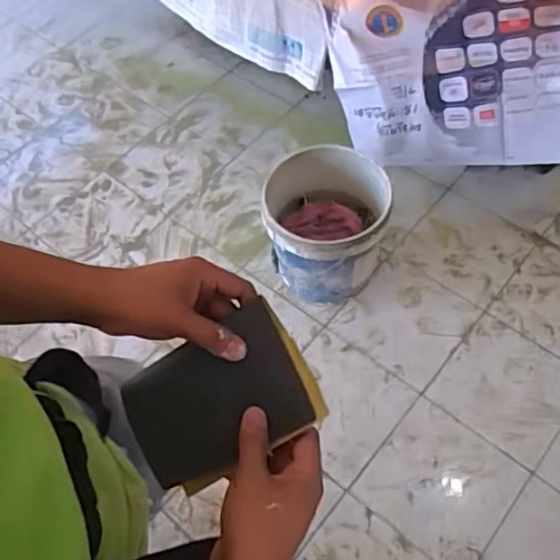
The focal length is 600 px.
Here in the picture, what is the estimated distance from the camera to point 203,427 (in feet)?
1.58

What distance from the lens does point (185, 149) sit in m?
2.16

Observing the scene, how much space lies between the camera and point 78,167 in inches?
81.91

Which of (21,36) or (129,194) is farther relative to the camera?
(21,36)

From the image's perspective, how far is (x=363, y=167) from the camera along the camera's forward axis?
1.51 m

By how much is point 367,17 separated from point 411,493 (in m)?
1.11

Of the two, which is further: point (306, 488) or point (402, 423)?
point (402, 423)

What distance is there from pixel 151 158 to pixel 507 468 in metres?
1.43

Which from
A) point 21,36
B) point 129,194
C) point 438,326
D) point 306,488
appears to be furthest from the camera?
point 21,36

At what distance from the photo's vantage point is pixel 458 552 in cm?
133.7

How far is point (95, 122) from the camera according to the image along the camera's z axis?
2.17 meters

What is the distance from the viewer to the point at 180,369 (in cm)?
49.1

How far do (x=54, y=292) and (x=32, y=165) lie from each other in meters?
1.73

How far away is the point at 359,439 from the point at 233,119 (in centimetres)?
125.2

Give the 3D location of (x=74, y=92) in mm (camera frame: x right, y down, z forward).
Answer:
(-774, -707, 2246)

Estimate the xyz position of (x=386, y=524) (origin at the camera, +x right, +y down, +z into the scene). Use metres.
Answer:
(0.245, 0.561, 1.371)

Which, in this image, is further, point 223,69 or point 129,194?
point 223,69

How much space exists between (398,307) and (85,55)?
1680 millimetres

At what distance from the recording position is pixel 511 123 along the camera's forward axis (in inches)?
59.36

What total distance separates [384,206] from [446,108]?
12.09 inches

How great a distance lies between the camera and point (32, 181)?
6.611 ft

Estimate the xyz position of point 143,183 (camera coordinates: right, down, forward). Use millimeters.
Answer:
(-451, -320, 1973)

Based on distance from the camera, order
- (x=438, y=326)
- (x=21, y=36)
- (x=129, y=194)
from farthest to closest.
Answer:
(x=21, y=36) > (x=129, y=194) > (x=438, y=326)
